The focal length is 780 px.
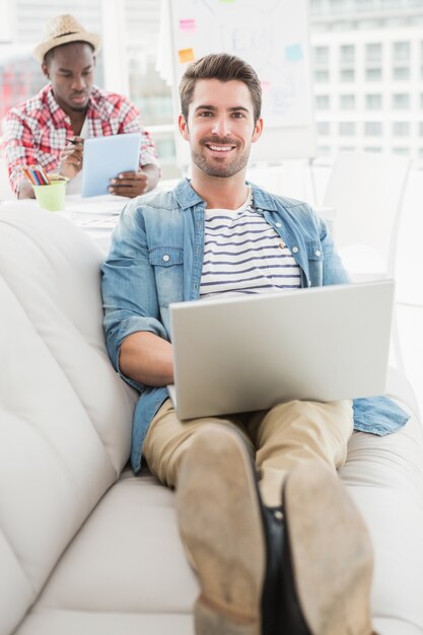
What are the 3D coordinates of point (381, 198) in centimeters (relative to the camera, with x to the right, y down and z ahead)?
(66, -46, 303)

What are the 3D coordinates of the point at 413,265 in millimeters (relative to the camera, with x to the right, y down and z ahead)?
(1116, -289, 4297)

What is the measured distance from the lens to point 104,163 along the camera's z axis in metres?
2.62

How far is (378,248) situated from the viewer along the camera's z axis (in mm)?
3076

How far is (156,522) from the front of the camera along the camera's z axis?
1.30 metres

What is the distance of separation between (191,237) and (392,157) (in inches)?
58.7

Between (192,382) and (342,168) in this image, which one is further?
(342,168)

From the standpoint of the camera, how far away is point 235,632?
906mm

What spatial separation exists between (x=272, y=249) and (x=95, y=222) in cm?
66

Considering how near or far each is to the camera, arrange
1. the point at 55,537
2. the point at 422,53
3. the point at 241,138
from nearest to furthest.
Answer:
the point at 55,537 → the point at 241,138 → the point at 422,53

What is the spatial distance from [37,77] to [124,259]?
313 cm

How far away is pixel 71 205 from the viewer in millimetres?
2605

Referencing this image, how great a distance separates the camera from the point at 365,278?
282 centimetres

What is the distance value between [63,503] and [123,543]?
0.12 metres

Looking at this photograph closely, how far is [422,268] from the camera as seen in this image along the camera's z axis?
4258mm

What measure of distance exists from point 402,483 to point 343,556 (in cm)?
58

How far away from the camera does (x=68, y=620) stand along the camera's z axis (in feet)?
3.59

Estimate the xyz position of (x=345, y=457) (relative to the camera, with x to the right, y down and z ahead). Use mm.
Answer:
(256, 268, 1484)

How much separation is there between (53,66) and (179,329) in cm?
232

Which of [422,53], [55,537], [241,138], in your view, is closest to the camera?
[55,537]

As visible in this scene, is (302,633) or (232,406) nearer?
(302,633)

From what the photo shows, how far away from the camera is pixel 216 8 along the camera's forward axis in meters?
3.57

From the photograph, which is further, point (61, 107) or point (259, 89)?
point (61, 107)
